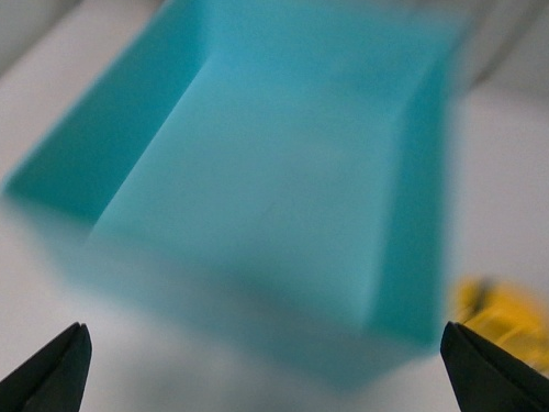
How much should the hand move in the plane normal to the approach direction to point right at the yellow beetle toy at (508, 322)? 18.1 centimetres right, then 12.3 centimetres down
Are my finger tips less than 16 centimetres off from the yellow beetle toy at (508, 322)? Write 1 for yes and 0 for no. 0
